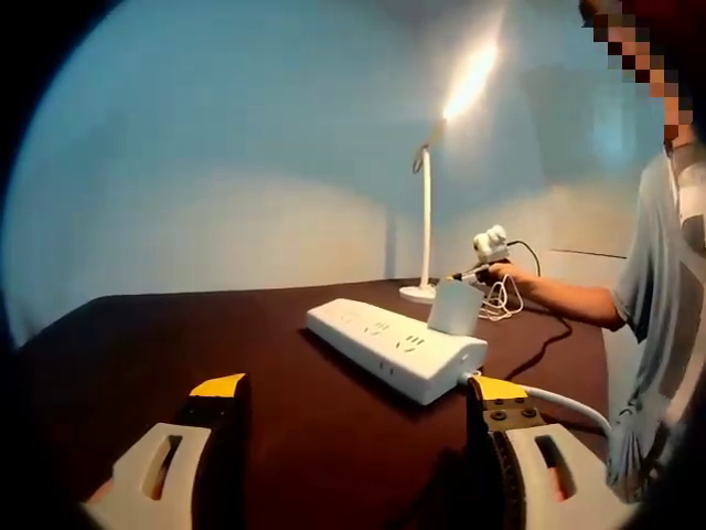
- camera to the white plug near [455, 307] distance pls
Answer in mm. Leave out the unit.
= 216
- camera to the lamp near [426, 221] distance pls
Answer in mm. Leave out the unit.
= 585
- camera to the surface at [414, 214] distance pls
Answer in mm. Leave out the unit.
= 893
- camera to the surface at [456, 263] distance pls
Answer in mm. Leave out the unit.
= 929
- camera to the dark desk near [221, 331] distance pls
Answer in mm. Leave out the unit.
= 284
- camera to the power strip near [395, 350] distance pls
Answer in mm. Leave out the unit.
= 187
